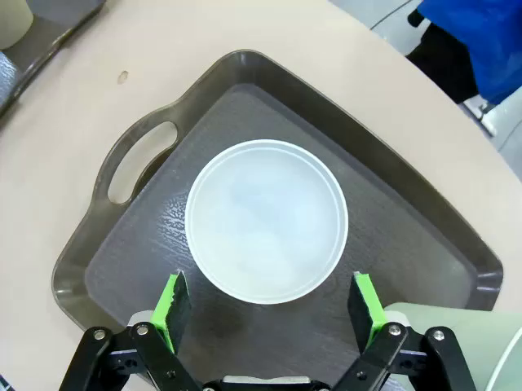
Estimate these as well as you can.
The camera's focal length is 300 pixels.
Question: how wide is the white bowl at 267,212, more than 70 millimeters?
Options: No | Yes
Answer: Yes

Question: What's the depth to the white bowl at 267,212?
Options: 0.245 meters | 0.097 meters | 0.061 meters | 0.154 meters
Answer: 0.245 meters

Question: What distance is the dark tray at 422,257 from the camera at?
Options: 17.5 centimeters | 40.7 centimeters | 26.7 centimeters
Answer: 26.7 centimeters

